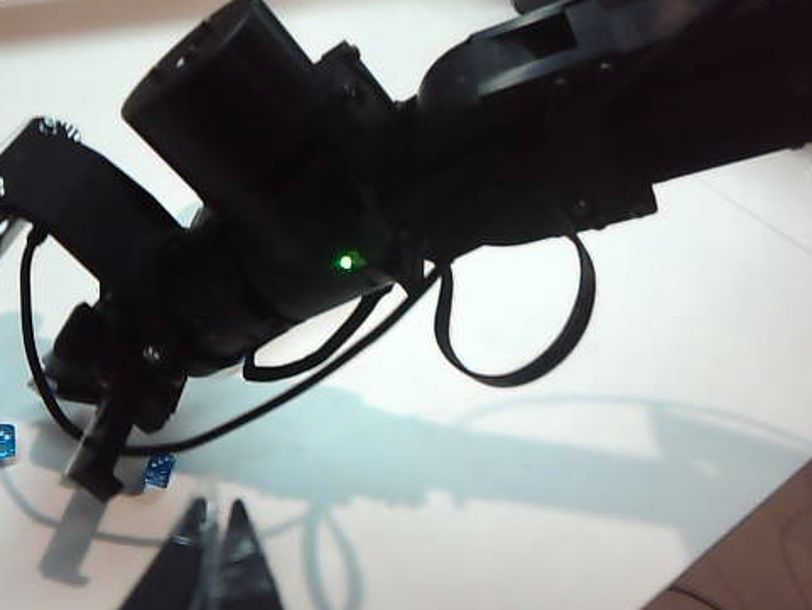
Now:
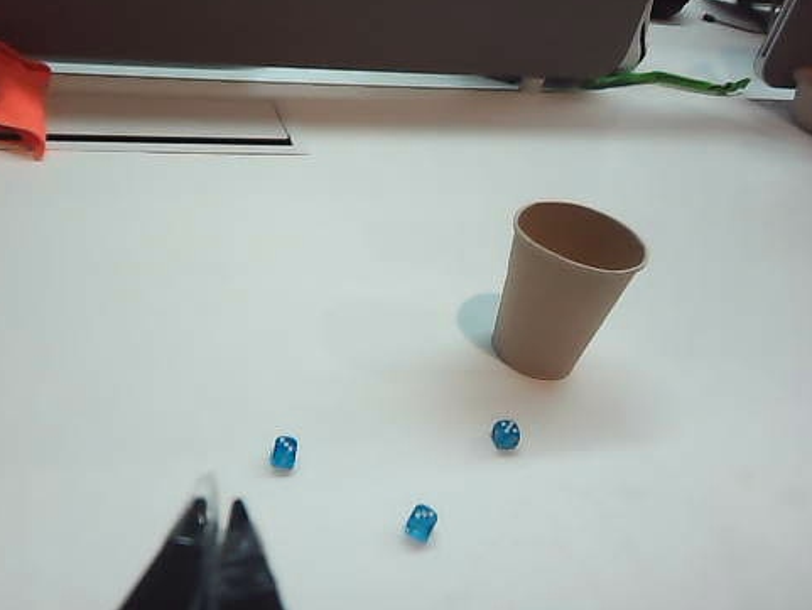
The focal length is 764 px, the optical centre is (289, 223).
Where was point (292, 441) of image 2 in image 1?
[9, 428]
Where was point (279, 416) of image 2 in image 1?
out of view
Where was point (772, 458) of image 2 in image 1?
[468, 305]
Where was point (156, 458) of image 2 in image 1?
out of view
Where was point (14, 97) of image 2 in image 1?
out of view
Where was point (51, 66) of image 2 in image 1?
out of view
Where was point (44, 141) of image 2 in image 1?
out of view
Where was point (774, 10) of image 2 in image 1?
out of view
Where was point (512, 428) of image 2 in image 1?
hidden
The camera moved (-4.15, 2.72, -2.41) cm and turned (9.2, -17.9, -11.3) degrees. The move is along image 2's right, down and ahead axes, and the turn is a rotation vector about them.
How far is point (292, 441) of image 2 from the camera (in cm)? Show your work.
Same point in image 1: (9, 428)
Lens distortion: small
Corrected for the turn = (9, 428) rotated by (-9.2, 17.9, 11.3) degrees = (206, 511)
Parallax in x = 206 - 292 = -86 px
Pixels from centre = 206 - 289 = -83 px
Depth = (focal length · move right - pixels from centre · move ahead) / parallax = (764 · (-4.15) - (-83) · (-2.41)) / (-86) = (-3170.6 - 200.03) / (-86) = -3370.63 / (-86) = 39.2 cm
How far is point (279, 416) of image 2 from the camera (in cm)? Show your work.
Same point in image 1: out of view, so can't triangulate
Estimated depth ≈ 42.7 cm
